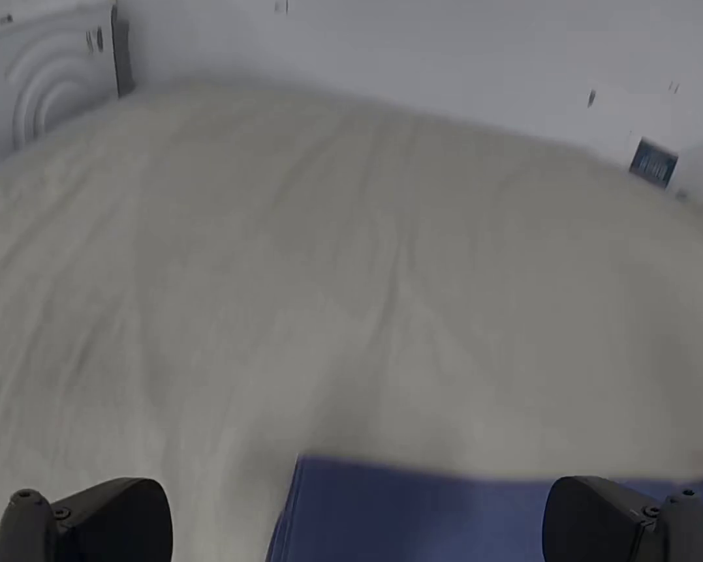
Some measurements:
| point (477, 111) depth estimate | 1031 millimeters |
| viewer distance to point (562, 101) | 939 millimeters |
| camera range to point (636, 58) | 775 millimeters |
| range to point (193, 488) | 211 millimeters |
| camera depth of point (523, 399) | 295 millimeters |
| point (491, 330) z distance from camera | 352 millimeters |
